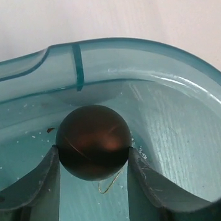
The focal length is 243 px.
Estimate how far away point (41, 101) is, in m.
0.159
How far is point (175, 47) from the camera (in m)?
0.188
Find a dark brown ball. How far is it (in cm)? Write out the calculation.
Location: (93, 137)
Edge pixels: (56, 143), (131, 143)
Size in the image = 131 - 56 = 75 px
True size ≈ 4.5 cm
Depth = focal length · true size / size in the image = 243 · 4.5 / 75 = 14.6 cm
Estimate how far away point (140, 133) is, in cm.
18.2
